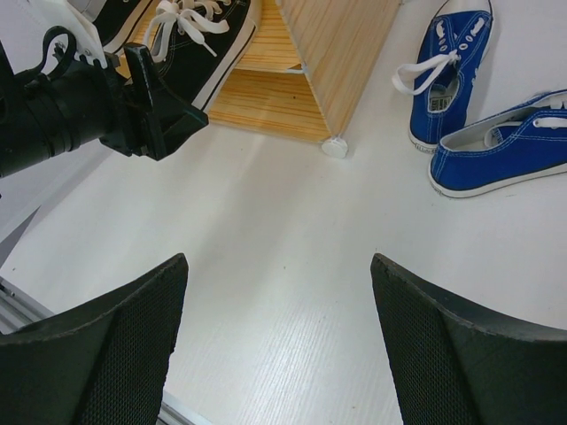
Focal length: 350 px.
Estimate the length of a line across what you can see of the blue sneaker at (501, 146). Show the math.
True size ≈ 8.0 cm
Opposite edges: (493, 116), (511, 183)
Size in pixels = √((511 − 493)² + (183 − 116)²) = 69 px
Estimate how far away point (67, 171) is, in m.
0.66
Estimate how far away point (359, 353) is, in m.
0.39
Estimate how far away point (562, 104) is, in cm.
36.0
